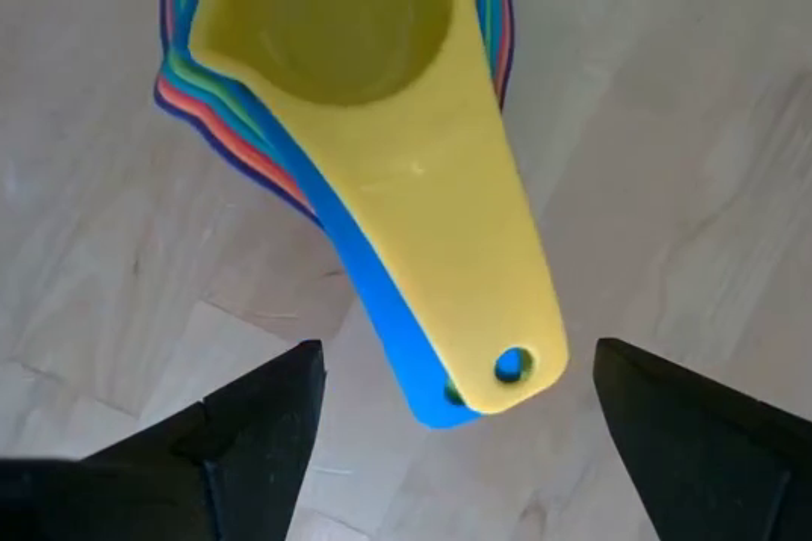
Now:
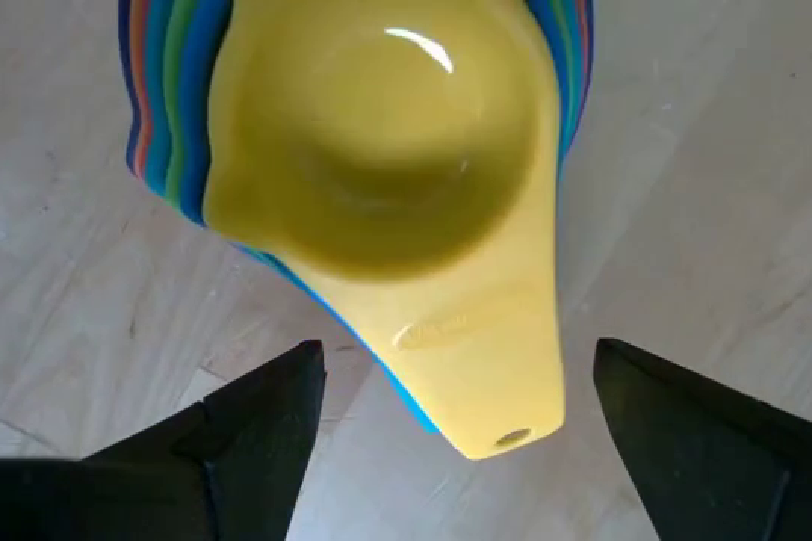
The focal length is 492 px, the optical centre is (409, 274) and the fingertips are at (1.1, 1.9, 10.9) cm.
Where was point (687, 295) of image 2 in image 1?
[627, 213]
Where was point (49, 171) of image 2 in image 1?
[53, 129]
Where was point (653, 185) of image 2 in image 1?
[591, 116]
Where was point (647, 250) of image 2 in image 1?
[591, 172]
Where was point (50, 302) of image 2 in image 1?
[59, 249]
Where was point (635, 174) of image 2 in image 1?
[575, 108]
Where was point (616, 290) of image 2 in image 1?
[568, 209]
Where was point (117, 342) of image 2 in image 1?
[122, 280]
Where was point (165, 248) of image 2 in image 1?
[164, 192]
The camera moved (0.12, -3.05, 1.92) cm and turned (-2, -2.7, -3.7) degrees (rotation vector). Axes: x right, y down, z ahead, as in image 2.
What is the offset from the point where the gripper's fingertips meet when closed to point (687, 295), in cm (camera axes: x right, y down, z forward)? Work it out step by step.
In image 1: (627, 213)
Lens distortion: small
Corrected for the turn = (627, 213) rotated by (2, 2.7, 3.7) degrees = (661, 209)
Disparity in y = 209 - 295 = -86 px
Pixels from centre = 209 - 274 = -65 px
Depth = (focal length · move down - pixels from centre · move ahead) / disparity = (492 · (-3.05) - (-65) · 1.92) / (-86) = (-1500.6 - (-124.8)) / (-86) = -1375.8 / (-86) = 16.0 cm
Right of the camera = (x - centre x) · depth / focal length = (687 - 409) · 16.0 / 492 = 9.0 cm
Down from the camera = (y - centre y) · depth / focal length = (295 - 274) · 16.0 / 492 = 0.7 cm
Offset = (right, down, depth) - fingertips = (9.0, 0.7, 16.0) - (1.1, 1.9, 10.9) = (7.9, -1.2, 5.1) cm
Between the fingers? no
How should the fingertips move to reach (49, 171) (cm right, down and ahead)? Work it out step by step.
In image 1: (53, 129)
Lens distortion: small
Corrected for the turn = (53, 129) rotated by (2, 2.7, 3.7) degrees = (94, 93)
Disparity in y = 93 - 171 = -78 px
Pixels from centre = 93 - 274 = -181 px
Depth = (focal length · move down - pixels from centre · move ahead) / disparity = (492 · (-3.05) - (-181) · 1.92) / (-78) = (-1500.6 - (-347.52)) / (-78) = -1153.08 / (-78) = 14.8 cm
Right of the camera = (x - centre x) · depth / focal length = (49 - 409) · 14.8 / 492 = -10.8 cm
Down from the camera = (y - centre y) · depth / focal length = (171 - 274) · 14.8 / 492 = -3.1 cm
Offset = (right, down, depth) - fingertips = (-10.8, -3.1, 14.8) - (1.1, 1.9, 10.9) = (-11.9, -5.0, 3.9) cm
Between the fingers? no
